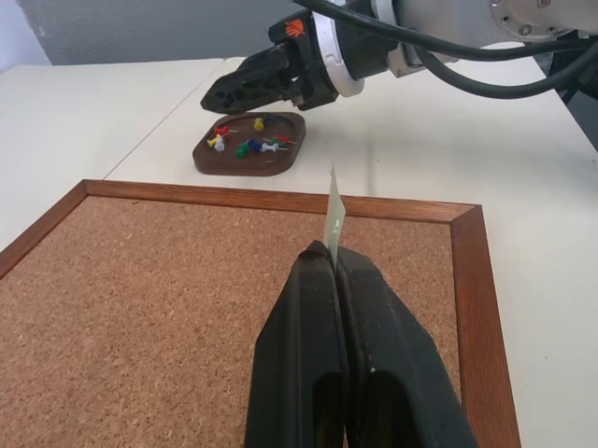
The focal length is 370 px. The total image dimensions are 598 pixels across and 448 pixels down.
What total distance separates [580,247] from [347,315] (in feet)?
0.664

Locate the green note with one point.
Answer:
[334, 208]

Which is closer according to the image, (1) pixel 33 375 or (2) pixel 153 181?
(1) pixel 33 375

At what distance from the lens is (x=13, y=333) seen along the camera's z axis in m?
0.187

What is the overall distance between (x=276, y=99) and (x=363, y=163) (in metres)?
0.083

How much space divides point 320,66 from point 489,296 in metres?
0.175

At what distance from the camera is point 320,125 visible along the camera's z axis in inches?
13.56

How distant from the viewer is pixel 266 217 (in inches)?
9.24

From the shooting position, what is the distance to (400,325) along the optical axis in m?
0.066

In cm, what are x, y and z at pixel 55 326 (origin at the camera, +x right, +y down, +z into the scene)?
(-12.6, 5.1, 18.8)

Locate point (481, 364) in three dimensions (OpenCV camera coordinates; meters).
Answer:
(0.074, 0.056, 0.148)

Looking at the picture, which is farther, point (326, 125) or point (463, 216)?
point (326, 125)

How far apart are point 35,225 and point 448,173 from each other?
295 millimetres

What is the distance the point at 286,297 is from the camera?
7.4cm

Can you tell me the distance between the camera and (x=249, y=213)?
239 millimetres

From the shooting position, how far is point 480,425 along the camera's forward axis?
0.434 feet

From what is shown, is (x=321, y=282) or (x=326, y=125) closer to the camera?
(x=321, y=282)

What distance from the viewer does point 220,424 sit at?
0.143 meters
